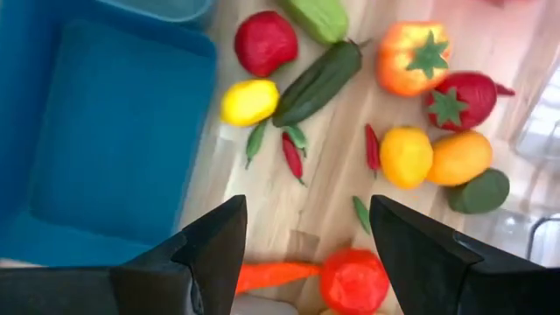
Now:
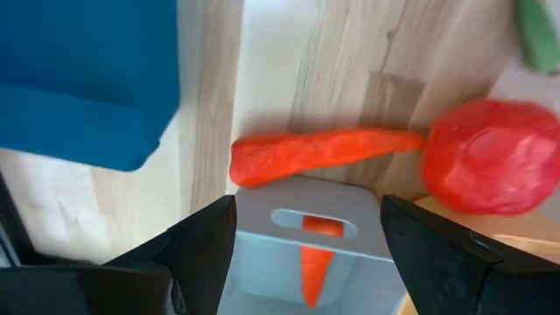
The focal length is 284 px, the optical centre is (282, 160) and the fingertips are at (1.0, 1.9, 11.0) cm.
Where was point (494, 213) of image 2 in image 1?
[357, 312]
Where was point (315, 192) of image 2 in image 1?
[257, 305]
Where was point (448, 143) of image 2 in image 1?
[330, 271]
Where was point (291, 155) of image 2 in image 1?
[245, 278]
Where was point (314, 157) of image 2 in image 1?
[258, 280]
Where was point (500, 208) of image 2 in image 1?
[359, 309]
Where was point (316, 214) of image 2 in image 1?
out of view
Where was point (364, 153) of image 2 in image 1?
[287, 278]
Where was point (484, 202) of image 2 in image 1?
[351, 306]
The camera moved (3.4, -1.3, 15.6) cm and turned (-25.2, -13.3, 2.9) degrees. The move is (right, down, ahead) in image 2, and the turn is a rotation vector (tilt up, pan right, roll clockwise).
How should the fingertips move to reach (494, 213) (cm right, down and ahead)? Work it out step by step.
In image 1: (357, 312)
Lens distortion: small
Corrected for the turn = (357, 312) rotated by (25.2, 13.3, -2.9) degrees = (424, 175)
Disparity in x = 424 - 494 = -70 px
Pixels from centre = 424 - 282 = 142 px
Depth = (focal length * move right - pixels from centre * move ahead) / disparity = (284 * 3.4 - 142 * 15.6) / (-70) = (965.6 - 2215.2) / (-70) = -1249.6 / (-70) = 17.9 cm
Right of the camera = (x - centre x) * depth / focal length = (494 - 282) * 17.9 / 284 = 13.4 cm
Down from the camera = (y - centre y) * depth / focal length = (213 - 160) * 17.9 / 284 = 3.3 cm
From the fingertips = (right, down, depth) - fingertips = (13.4, 3.3, 17.9) - (1.0, 1.9, 11.0) = (12.4, 1.4, 6.9) cm
Between the fingers? no
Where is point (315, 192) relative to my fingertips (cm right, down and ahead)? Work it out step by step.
In image 1: (257, 305)
Lens distortion: small
Corrected for the turn = (257, 305) rotated by (25.2, 13.3, -2.9) degrees = (327, 169)
Disparity in y = 169 - 192 = -23 px
Pixels from centre = 169 - 160 = 9 px
Depth = (focal length * move down - pixels from centre * move ahead) / disparity = (284 * (-1.3) - 9 * 15.6) / (-23) = (-369.2 - 140.4) / (-23) = -509.6 / (-23) = 22.2 cm
Right of the camera = (x - centre x) * depth / focal length = (315 - 282) * 22.2 / 284 = 2.6 cm
Down from the camera = (y - centre y) * depth / focal length = (192 - 160) * 22.2 / 284 = 2.5 cm
From the fingertips = (right, down, depth) - fingertips = (2.6, 2.5, 22.2) - (1.0, 1.9, 11.0) = (1.6, 0.6, 11.2) cm
Between the fingers? no
